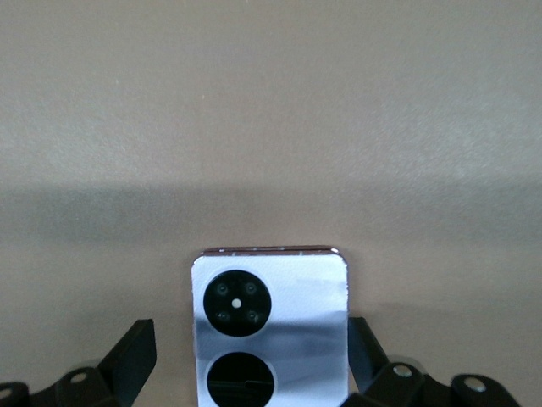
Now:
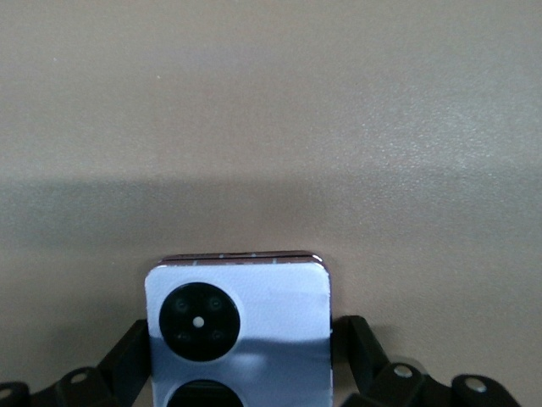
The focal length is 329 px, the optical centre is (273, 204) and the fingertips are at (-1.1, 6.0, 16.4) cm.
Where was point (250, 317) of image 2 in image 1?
[279, 300]
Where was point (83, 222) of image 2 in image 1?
[136, 219]
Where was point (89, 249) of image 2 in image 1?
[141, 242]
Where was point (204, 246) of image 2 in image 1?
[239, 240]
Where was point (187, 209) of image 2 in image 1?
[225, 209]
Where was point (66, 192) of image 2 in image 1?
[123, 193]
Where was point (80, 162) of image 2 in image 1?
[135, 167]
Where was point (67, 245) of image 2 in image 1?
[122, 238]
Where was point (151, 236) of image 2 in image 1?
[193, 231]
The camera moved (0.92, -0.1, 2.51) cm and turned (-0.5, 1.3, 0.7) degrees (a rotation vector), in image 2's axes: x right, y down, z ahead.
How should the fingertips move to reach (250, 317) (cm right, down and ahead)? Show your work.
In image 1: (279, 300)
Lens distortion: small
With the camera's turn undone = (279, 300) rotated by (0.5, -1.3, -0.7) degrees = (273, 297)
Disparity in x = 273 − 250 = 23 px
Pixels from centre = 273 − 273 = 0 px
Depth = (focal length × move right − pixels from centre × move ahead) ÷ disparity = (329 × 0.92 − 0 × 2.51) ÷ 23 = (302.68 − 0) ÷ 23 = 302.68 ÷ 23 = 13.2 cm
Right of the camera = (x − centre x) × depth ÷ focal length = (250 − 273) × 13.2 ÷ 329 = -0.9 cm
Down from the camera = (y − centre y) × depth ÷ focal length = (317 − 204) × 13.2 ÷ 329 = 4.5 cm
Offset = (right, down, depth) − fingertips = (-0.9, 4.5, 13.2) − (-1.1, 6.0, 16.4) = (0.2, -1.5, -3.2) cm
Would the fingertips close on that exact spot? maybe
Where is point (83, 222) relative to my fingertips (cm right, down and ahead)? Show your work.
In image 1: (136, 219)
Lens distortion: small
With the camera's turn undone = (136, 219) rotated by (0.5, -1.3, -0.7) degrees = (127, 218)
Disparity in x = 127 − 83 = 44 px
Pixels from centre = 127 − 273 = -146 px
Depth = (focal length × move right − pixels from centre × move ahead) ÷ disparity = (329 × 0.92 − (-146) × 2.51) ÷ 44 = (302.68 − (-366.46)) ÷ 44 = 669.14 ÷ 44 = 15.2 cm
Right of the camera = (x − centre x) × depth ÷ focal length = (83 − 273) × 15.2 ÷ 329 = -8.8 cm
Down from the camera = (y − centre y) × depth ÷ focal length = (222 − 204) × 15.2 ÷ 329 = 0.8 cm
Offset = (right, down, depth) − fingertips = (-8.8, 0.8, 15.2) − (-1.1, 6.0, 16.4) = (-7.7, -5.2, -1.2) cm
Would the fingertips close on that exact spot? no
